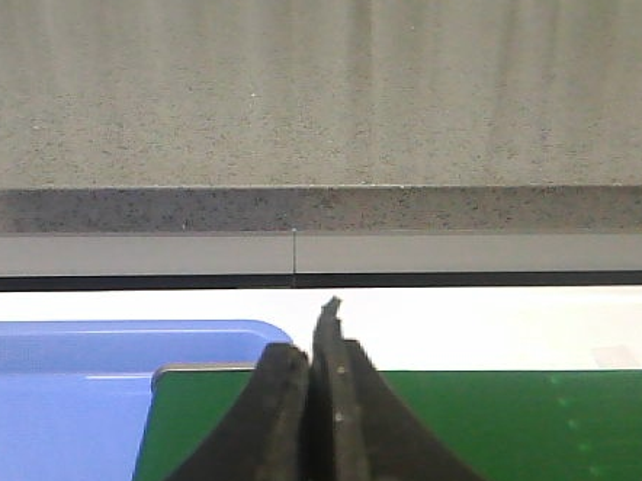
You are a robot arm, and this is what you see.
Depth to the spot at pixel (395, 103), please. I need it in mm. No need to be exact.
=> 686 mm
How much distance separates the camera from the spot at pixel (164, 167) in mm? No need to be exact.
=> 554 mm
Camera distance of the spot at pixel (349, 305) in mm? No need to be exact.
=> 568 mm
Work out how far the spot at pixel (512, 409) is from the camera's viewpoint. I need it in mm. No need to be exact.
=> 374 mm
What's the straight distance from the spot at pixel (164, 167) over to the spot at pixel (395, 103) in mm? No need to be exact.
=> 246 mm
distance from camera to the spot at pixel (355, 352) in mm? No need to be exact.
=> 104 mm
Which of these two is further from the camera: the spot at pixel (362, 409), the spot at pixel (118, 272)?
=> the spot at pixel (118, 272)
